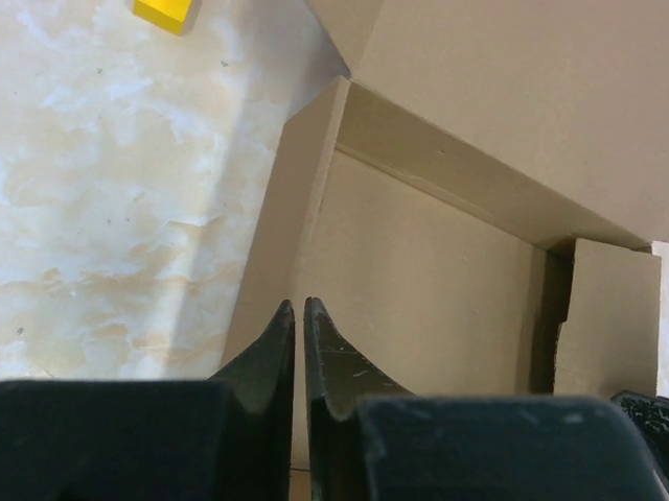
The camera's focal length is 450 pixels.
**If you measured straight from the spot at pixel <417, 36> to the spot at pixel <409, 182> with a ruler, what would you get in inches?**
Around 3.8 in

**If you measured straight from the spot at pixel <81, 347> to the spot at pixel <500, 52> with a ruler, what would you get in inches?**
Around 9.6 in

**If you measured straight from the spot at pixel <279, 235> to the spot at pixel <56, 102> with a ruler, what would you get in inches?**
Around 4.6 in

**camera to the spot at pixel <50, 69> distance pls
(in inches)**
Around 7.7 in

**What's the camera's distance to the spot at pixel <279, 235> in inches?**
Around 8.0 in

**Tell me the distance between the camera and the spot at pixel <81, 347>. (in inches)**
Around 7.5 in

